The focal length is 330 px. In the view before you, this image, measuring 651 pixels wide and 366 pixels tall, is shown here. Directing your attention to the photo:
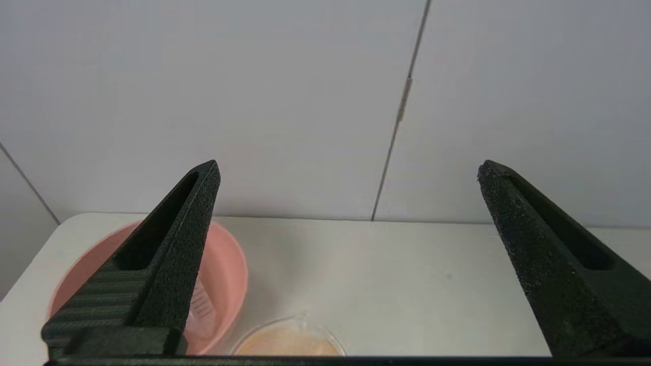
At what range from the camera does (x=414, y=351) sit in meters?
0.318

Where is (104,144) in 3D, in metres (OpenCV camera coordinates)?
(-0.227, -0.038, 0.338)

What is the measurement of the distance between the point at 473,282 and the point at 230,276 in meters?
0.271

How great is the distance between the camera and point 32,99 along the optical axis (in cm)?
30.0

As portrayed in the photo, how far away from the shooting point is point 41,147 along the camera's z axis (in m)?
0.336

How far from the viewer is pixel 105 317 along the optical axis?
62mm

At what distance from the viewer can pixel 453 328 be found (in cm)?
33.7

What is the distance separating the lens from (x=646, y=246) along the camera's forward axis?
42.9 centimetres

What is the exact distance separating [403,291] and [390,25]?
0.886 ft

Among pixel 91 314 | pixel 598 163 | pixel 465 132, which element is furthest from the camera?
pixel 598 163

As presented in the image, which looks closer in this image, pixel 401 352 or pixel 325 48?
pixel 325 48

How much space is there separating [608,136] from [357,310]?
13.10 inches

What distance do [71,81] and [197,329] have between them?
0.254 meters

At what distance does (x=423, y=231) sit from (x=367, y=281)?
11.0 centimetres

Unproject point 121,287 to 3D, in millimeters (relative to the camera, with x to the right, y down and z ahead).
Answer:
(-42, 22, 68)

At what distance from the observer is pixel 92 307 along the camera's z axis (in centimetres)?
6.4

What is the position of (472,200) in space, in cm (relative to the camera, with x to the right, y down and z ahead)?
(19.4, 2.5, 42.1)

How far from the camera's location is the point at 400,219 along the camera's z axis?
0.445 m

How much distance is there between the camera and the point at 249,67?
0.289 meters

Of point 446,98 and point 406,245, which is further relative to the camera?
point 406,245

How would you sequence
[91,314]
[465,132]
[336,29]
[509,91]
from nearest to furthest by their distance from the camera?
1. [91,314]
2. [336,29]
3. [509,91]
4. [465,132]

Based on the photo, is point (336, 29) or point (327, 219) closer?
point (336, 29)

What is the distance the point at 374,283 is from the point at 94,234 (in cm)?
33.9
